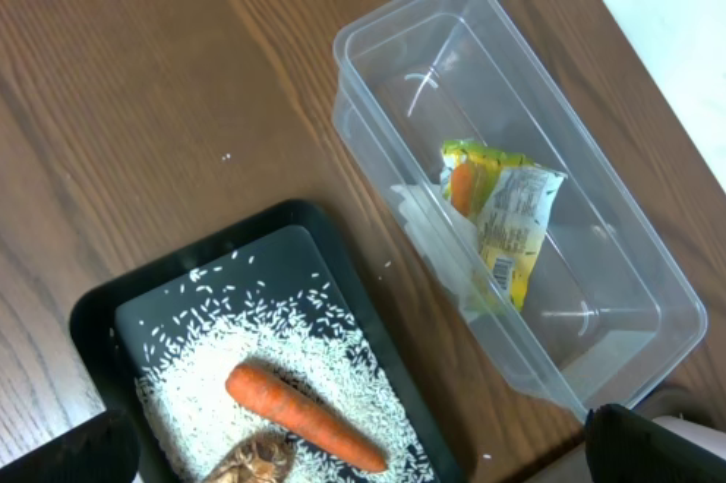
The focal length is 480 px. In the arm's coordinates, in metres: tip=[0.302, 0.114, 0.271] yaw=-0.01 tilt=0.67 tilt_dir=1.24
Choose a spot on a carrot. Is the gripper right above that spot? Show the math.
Carrot: at (258, 390)
Where the gripper would land: (271, 368)
Error right in the image: about -0.010 m
Error up in the image: about -0.013 m
Image right, in the arm's axes = (cos(yaw), sin(yaw)) = (cos(-0.01), sin(-0.01)) = (1.000, -0.010)
Image up, in the arm's axes = (-sin(yaw), cos(yaw)) = (0.010, 1.000)
Move = error right * image right + error up * image up = -0.010 * (1.000, -0.010) + (-0.013) * (0.010, 1.000) = (-0.010, -0.013) m
Goal = tip + move = (0.302, 0.114) + (-0.010, -0.013) = (0.292, 0.101) m
Distance to move = sqrt((-0.010)^2 + (-0.013)^2) = 0.016 m
Lined up (within 0.02 m)? 0.016 < 0.02, so yes
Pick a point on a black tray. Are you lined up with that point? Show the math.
Black tray: at (111, 365)
Where the gripper would land: (271, 368)
Error right in the image: about -0.112 m
Error up in the image: about 0.002 m
Image right, in the arm's axes = (cos(yaw), sin(yaw)) = (cos(-0.01), sin(-0.01)) = (1.000, -0.010)
Image up, in the arm's axes = (-sin(yaw), cos(yaw)) = (0.010, 1.000)
Move = error right * image right + error up * image up = -0.112 * (1.000, -0.010) + 0.002 * (0.010, 1.000) = (-0.112, 0.003) m
Goal = tip + move = (0.302, 0.114) + (-0.112, 0.003) = (0.190, 0.117) m
Distance to move = sqrt((-0.112)^2 + 0.003^2) = 0.112 m
Lined up (within 0.02 m)? 0.112 >= 0.02, so no
